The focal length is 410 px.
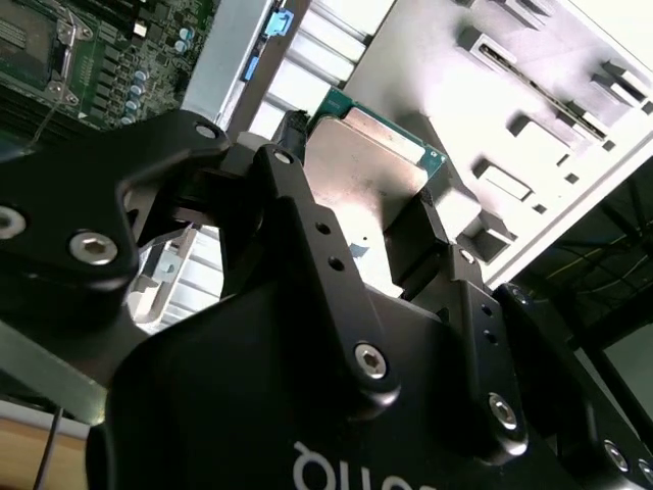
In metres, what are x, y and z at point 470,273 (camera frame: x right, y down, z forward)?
(0.044, 0.009, 0.121)

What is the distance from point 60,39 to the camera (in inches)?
11.60

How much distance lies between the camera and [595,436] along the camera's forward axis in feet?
0.284

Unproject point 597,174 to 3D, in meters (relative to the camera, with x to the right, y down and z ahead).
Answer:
(0.260, -0.066, 0.381)

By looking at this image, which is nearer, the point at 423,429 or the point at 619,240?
the point at 423,429

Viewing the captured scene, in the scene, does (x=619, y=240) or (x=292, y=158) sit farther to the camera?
(x=619, y=240)

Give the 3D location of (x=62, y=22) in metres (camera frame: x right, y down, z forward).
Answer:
(-0.187, -0.158, 0.286)

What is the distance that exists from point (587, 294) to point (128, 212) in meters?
1.853

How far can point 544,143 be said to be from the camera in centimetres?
34.4

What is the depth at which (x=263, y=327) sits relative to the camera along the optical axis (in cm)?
7.3

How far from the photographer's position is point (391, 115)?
0.345 m

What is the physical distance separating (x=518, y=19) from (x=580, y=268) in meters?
1.477

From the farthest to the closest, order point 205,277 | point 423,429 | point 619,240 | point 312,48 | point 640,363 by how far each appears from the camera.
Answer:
point 619,240
point 640,363
point 205,277
point 312,48
point 423,429

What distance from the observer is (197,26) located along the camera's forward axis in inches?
11.46

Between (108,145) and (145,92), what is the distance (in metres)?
0.272

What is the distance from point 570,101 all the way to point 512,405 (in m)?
0.344

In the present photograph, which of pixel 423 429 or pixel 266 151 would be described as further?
pixel 266 151

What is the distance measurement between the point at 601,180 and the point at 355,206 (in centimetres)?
35.2

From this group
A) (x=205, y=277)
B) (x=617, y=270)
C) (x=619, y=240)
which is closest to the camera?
(x=205, y=277)

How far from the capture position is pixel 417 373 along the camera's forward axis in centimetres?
8.1

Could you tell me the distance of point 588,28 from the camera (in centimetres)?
30.2

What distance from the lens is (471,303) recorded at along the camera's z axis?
0.101m

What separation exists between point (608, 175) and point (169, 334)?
443 mm
